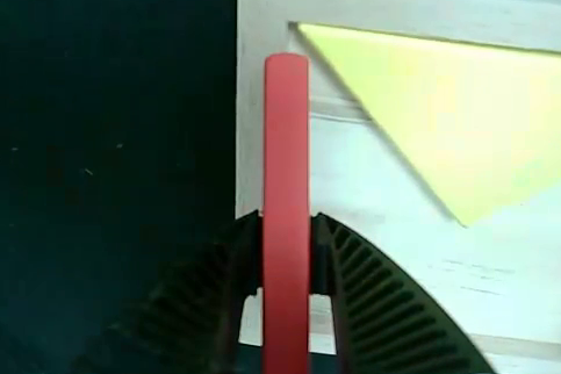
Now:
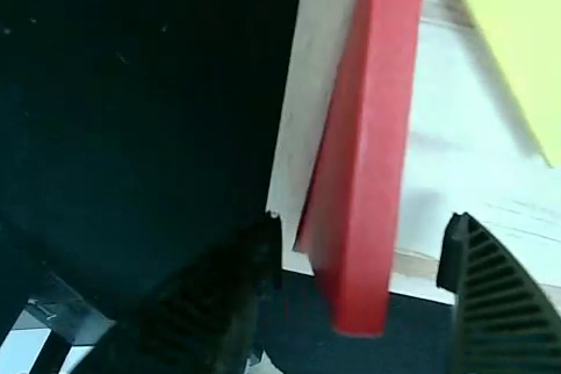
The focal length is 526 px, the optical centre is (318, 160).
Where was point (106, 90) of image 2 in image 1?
[82, 199]
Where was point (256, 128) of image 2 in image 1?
[214, 219]
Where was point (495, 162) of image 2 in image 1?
[422, 227]
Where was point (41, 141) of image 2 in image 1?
[27, 249]
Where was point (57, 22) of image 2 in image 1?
[38, 147]
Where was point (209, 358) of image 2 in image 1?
on the gripper
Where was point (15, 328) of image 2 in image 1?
out of view
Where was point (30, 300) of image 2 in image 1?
out of view
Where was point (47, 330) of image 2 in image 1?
out of view
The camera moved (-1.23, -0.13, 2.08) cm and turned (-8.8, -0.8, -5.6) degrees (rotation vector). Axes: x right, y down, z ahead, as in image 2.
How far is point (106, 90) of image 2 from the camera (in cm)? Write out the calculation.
Same point in image 1: (82, 199)
Lens distortion: small
Corrected for the turn = (82, 199) rotated by (8.8, 0.8, 5.6) degrees = (91, 95)
Disparity in x = 91 − 106 = -15 px
Pixels from centre = 91 − 318 = -227 px
Depth = (focal length × move right − pixels from centre × move ahead) ÷ disparity = (526 × (-1.23) − (-227) × 2.08) ÷ (-15) = (-646.98 − (-472.16)) ÷ (-15) = -174.82 ÷ (-15) = 11.7 cm
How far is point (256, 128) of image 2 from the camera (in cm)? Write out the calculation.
Same point in image 1: (214, 219)
Lens distortion: small
Corrected for the turn = (214, 219) rotated by (8.8, 0.8, 5.6) degrees = (221, 128)
Disparity in x = 221 − 256 = -35 px
Pixels from centre = 221 − 318 = -97 px
Depth = (focal length × move right − pixels from centre × move ahead) ÷ disparity = (526 × (-1.23) − (-97) × 2.08) ÷ (-35) = (-646.98 − (-201.76)) ÷ (-35) = -445.22 ÷ (-35) = 12.7 cm
